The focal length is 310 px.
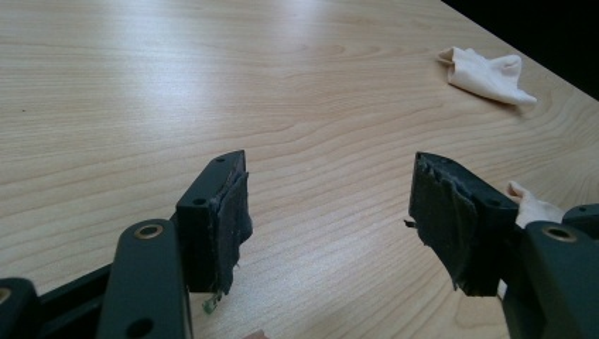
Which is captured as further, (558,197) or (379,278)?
(558,197)

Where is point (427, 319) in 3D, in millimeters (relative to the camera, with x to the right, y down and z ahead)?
(53, 63, 127)

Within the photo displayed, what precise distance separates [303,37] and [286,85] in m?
0.09

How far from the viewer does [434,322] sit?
0.418 ft

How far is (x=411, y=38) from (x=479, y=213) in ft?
1.18

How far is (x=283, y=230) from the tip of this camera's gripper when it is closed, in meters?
0.03

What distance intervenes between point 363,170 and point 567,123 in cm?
30.7

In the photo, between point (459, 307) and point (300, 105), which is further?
point (300, 105)

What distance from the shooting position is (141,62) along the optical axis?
18.6 cm

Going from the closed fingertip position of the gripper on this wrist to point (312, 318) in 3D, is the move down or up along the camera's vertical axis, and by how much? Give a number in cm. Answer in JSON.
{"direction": "down", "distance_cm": 4.8}

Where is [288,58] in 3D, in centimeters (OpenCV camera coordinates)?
(-0.9, -8.8, 24.4)

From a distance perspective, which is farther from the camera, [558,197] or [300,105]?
[558,197]

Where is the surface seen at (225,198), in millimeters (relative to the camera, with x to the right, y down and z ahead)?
(-19, 7, 77)

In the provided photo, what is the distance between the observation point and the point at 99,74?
0.549ft

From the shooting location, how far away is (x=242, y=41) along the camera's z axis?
240mm

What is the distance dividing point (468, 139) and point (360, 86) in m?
0.10

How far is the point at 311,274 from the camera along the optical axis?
0.13 meters

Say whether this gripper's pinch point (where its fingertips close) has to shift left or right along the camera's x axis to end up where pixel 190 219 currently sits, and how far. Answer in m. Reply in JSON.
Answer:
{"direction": "left", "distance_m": 0.034}

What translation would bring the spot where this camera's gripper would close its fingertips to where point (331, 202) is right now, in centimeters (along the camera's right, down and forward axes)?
(0.6, 0.9, 4.2)

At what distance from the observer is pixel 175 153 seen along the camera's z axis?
0.481 ft

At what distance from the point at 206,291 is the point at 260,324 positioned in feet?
0.14

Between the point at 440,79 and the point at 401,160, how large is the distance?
0.16 meters

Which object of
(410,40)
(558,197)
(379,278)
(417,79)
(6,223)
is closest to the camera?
(6,223)

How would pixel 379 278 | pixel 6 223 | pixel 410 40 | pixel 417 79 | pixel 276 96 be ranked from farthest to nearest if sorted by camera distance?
pixel 410 40, pixel 417 79, pixel 276 96, pixel 379 278, pixel 6 223

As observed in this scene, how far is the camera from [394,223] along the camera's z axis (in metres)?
0.16

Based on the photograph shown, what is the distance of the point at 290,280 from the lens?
0.398ft

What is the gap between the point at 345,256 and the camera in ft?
0.45
